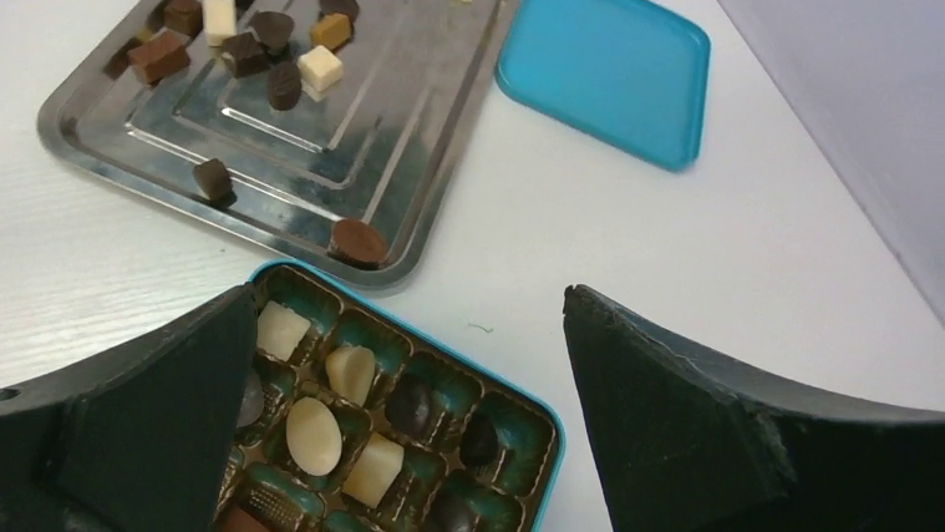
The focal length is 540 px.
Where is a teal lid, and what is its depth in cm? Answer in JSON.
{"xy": [605, 57], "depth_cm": 49.1}
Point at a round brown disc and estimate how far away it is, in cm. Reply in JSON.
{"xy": [360, 246], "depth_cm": 34.0}
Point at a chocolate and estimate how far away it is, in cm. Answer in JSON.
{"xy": [283, 80], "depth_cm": 37.9}
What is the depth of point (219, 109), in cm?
37.6
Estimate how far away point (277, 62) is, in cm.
40.1
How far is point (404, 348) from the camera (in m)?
0.287
